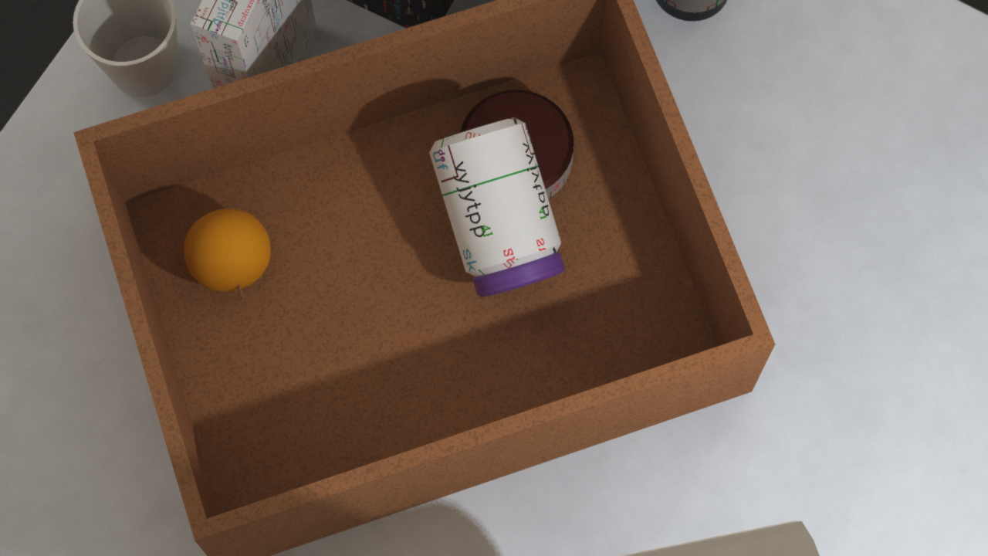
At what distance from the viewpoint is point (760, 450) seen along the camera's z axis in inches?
52.27

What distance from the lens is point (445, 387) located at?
134.0 centimetres

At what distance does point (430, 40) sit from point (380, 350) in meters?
0.227

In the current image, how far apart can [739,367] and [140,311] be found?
0.405 meters

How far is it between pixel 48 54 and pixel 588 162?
41.28 inches

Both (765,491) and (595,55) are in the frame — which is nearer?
(765,491)

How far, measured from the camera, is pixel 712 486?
4.329ft

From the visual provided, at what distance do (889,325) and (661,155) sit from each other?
8.31 inches

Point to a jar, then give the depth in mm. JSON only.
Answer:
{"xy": [498, 206], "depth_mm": 1282}

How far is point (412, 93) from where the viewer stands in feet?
4.523

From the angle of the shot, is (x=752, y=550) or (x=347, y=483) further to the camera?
(x=347, y=483)

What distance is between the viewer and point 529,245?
4.220ft

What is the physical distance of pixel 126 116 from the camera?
50.43 inches

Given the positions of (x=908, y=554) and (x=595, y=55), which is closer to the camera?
(x=908, y=554)

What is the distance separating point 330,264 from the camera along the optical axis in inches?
53.94

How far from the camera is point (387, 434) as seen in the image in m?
1.329

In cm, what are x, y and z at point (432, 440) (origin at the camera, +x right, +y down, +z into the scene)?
(-4.4, 11.6, 132.7)

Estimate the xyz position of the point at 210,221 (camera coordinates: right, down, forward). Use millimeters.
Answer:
(-202, -40, 1319)
